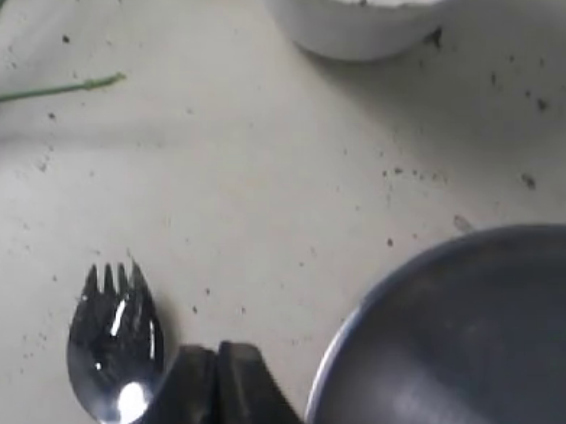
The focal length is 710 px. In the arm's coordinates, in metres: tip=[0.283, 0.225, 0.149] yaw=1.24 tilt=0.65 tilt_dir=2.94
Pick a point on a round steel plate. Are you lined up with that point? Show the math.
Round steel plate: at (514, 395)
Spot straight below the gripper: (251, 409)
Gap right in the picture ~ 0.100 m
Gap up in the picture ~ 0.007 m
Picture right, in the arm's axes = (cos(yaw), sin(yaw)) = (cos(1.24), sin(1.24)) = (0.325, 0.946)
Picture up, in the arm's axes = (-sin(yaw), cos(yaw)) = (-0.946, 0.325)
Move = gap right * picture right + gap up * picture up = 0.100 * (0.325, 0.946) + 0.007 * (-0.946, 0.325) = (0.026, 0.097) m
New position = tip + move = (0.283, 0.225) + (0.026, 0.097) = (0.309, 0.322) m
Length of the move = sqrt(0.026**2 + 0.097**2) = 0.100 m
Lined up (within 0.02 m)? 0.100 >= 0.02, so no
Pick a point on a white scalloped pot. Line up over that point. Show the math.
White scalloped pot: at (385, 3)
Spot straight below the gripper: (251, 409)
Gap right in the picture ~ 0.048 m
Gap up in the picture ~ 0.136 m
Picture right, in the arm's axes = (cos(yaw), sin(yaw)) = (cos(1.24), sin(1.24)) = (0.325, 0.946)
Picture up, in the arm's axes = (-sin(yaw), cos(yaw)) = (-0.946, 0.325)
Move = gap right * picture right + gap up * picture up = 0.048 * (0.325, 0.946) + 0.136 * (-0.946, 0.325) = (-0.113, 0.090) m
New position = tip + move = (0.283, 0.225) + (-0.113, 0.090) = (0.170, 0.315) m
Length of the move = sqrt((-0.113)**2 + 0.090**2) = 0.144 m
Lined up before moving (within 0.02 m)? 0.144 >= 0.02, so no
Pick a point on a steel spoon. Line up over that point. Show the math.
Steel spoon: at (117, 353)
Spot straight below the gripper: (251, 409)
Gap right in the picture ~ -0.051 m
Gap up in the picture ~ 0.020 m
Picture right, in the arm's axes = (cos(yaw), sin(yaw)) = (cos(1.24), sin(1.24)) = (0.325, 0.946)
Picture up, in the arm's axes = (-sin(yaw), cos(yaw)) = (-0.946, 0.325)
Move = gap right * picture right + gap up * picture up = -0.051 * (0.325, 0.946) + 0.020 * (-0.946, 0.325) = (-0.035, -0.042) m
New position = tip + move = (0.283, 0.225) + (-0.035, -0.042) = (0.248, 0.183) m
Length of the move = sqrt((-0.035)**2 + (-0.042)**2) = 0.055 m
Lined up before moving (within 0.02 m)? 0.055 >= 0.02, so no
